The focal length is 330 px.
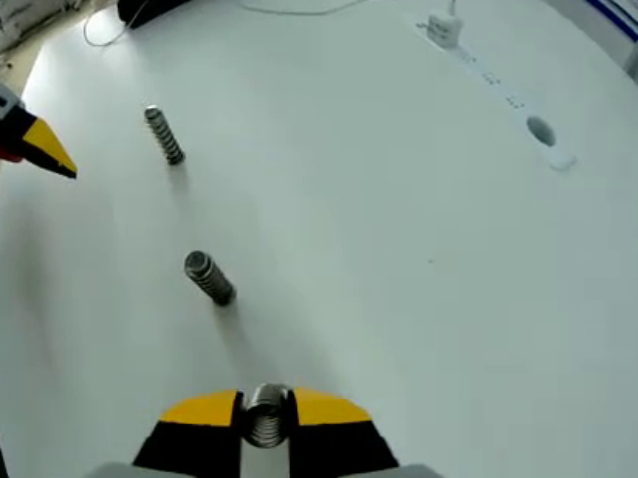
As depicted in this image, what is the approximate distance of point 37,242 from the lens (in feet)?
0.709

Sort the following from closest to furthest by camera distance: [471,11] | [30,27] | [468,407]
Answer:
1. [468,407]
2. [471,11]
3. [30,27]

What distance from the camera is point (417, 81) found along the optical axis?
1.000ft

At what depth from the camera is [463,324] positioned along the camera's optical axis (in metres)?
0.199

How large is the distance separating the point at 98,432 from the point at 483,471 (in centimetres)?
26.0

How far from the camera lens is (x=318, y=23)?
358 millimetres

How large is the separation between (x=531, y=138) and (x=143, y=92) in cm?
42.6

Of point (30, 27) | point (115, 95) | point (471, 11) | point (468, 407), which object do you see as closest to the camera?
point (468, 407)

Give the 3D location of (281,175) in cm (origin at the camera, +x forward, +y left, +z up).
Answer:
(24.7, 2.9, 4.9)

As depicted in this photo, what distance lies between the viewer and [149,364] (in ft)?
0.593

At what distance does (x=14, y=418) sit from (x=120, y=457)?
0.371 feet

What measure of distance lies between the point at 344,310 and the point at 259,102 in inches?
8.04

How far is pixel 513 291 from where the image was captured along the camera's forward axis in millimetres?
209

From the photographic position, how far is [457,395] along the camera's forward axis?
0.586ft

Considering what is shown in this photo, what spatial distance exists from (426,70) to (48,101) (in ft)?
1.641

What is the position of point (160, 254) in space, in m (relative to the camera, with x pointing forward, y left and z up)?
(0.215, 0.114, -0.011)

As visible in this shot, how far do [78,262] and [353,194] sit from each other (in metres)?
0.226

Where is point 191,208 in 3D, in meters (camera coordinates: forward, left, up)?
(0.233, 0.096, 0.024)

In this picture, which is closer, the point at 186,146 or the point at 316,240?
the point at 316,240

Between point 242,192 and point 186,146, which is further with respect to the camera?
point 186,146

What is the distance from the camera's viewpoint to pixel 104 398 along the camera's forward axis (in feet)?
0.546

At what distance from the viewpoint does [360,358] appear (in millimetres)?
189
